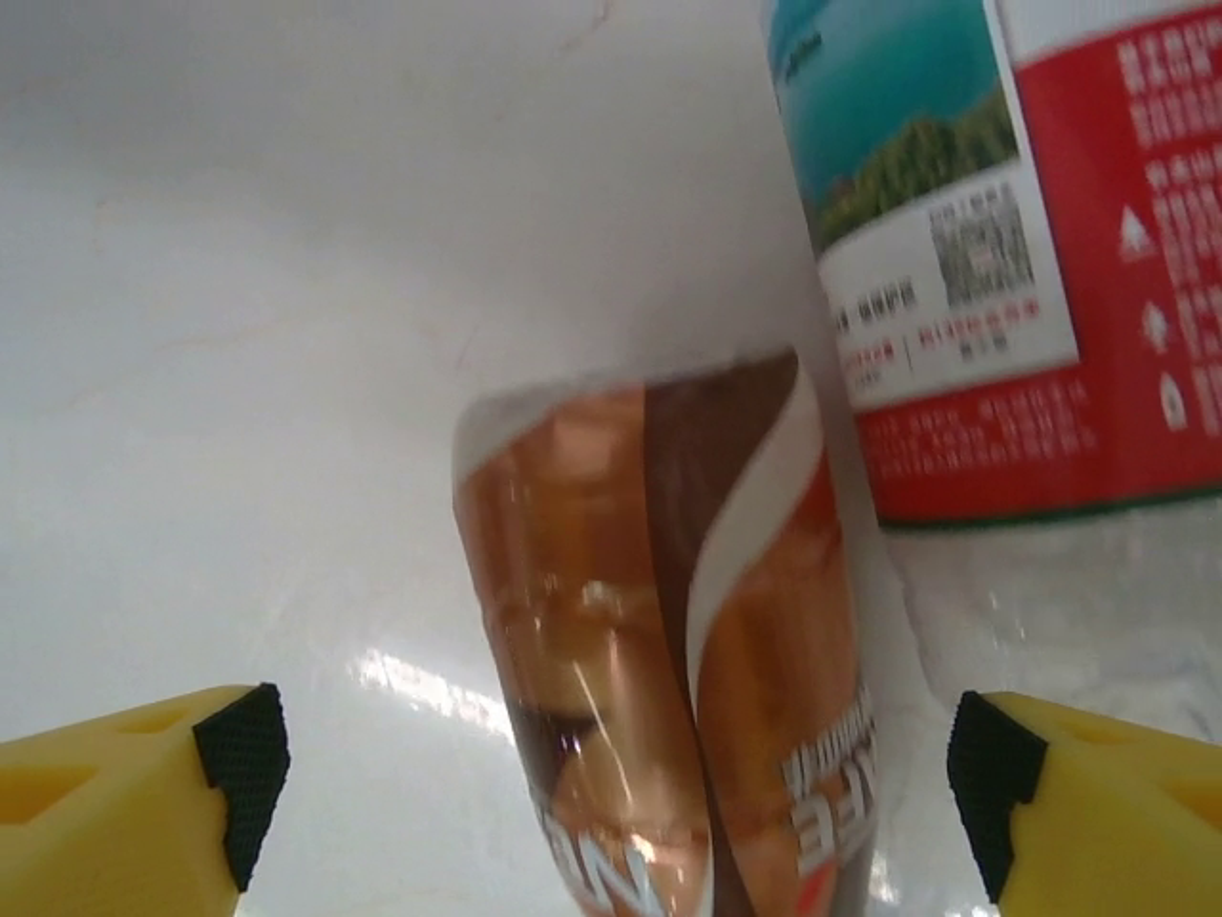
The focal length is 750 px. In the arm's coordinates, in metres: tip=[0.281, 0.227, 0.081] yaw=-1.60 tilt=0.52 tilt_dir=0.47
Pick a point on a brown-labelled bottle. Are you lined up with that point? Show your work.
Brown-labelled bottle: pixel (650, 631)
Where the gripper would land: (628, 713)
Offset right in the image ≈ 0.003 m
Offset up in the image ≈ 0.012 m
Image right, in the arm's axes = (cos(yaw), sin(yaw)) = (cos(-1.60), sin(-1.60)) = (-0.029, -1.000)
Image up, in the arm's axes = (-sin(yaw), cos(yaw)) = (1.000, -0.029)
Move = offset right × image right + offset up × image up = 0.003 × (-0.029, -1.000) + 0.012 × (1.000, -0.029) = (0.012, -0.003) m
Target = tip + move = (0.281, 0.227) + (0.012, -0.003) = (0.293, 0.224) m
Length of the move = √(0.012² + (-0.003)²) = 0.012 m
Lined up (within 0.02 m)? 0.012 < 0.02, so yes
